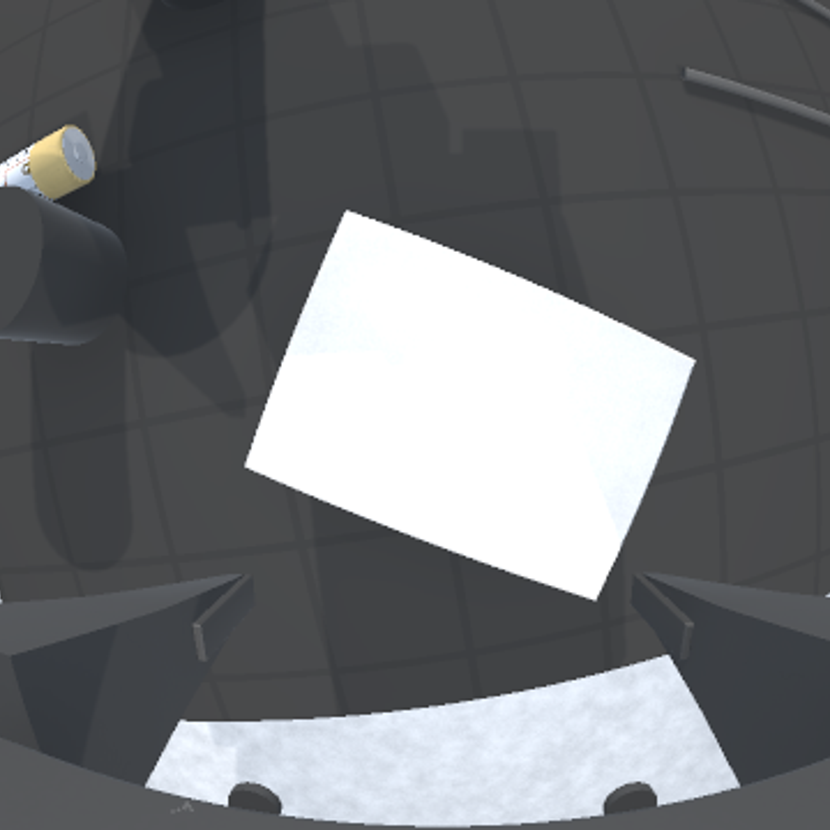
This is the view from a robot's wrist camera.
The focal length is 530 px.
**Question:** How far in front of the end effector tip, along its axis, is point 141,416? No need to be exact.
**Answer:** 5 cm

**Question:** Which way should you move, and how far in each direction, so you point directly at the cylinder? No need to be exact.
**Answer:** left: 12 cm, up: 9 cm

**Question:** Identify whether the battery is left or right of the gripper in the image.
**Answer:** left

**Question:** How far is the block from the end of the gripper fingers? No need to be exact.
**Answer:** 5 cm

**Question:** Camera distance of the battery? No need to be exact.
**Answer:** 15 cm

